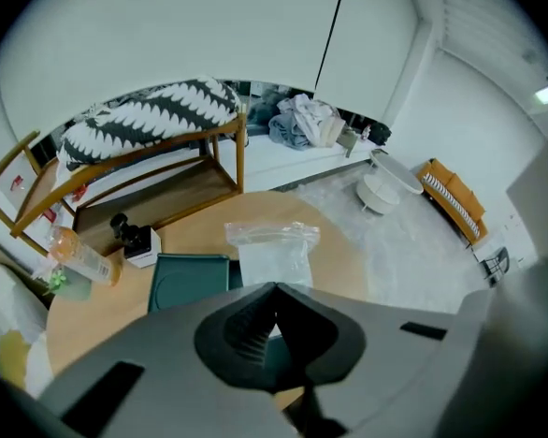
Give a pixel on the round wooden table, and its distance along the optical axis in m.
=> (346, 252), 0.391 meters
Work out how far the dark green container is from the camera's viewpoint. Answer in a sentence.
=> The picture puts the dark green container at a depth of 0.213 meters.
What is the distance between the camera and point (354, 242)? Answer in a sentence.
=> Along the camera's viewing axis, point (354, 242) is 0.993 meters out.
